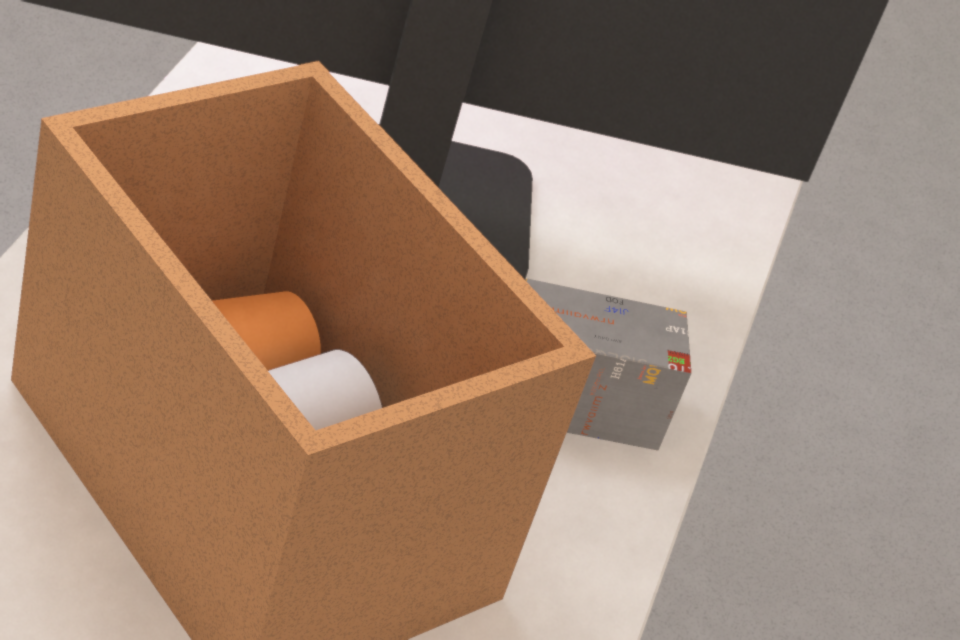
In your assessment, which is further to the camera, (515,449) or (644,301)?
(644,301)

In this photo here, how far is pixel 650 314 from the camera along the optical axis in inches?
54.82

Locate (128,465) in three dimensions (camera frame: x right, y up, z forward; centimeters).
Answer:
(-21.5, -8.9, 119.0)

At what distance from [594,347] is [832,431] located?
148.6 cm

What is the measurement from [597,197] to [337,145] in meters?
0.407

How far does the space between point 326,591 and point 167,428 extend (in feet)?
0.436

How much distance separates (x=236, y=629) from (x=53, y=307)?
24.3cm

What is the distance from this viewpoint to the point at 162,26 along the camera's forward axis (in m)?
1.452

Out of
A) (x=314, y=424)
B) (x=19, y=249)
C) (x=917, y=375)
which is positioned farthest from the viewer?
(x=917, y=375)

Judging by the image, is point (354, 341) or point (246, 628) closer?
point (246, 628)

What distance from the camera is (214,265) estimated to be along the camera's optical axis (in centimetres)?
133.2

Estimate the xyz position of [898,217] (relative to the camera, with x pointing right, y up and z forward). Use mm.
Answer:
(691, 169, 3213)

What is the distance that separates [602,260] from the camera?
155.8 cm

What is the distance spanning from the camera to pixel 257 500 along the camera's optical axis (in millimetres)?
1067

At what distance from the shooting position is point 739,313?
1550 mm

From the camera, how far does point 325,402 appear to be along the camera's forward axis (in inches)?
48.33

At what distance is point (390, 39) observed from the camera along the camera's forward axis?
1.450 m
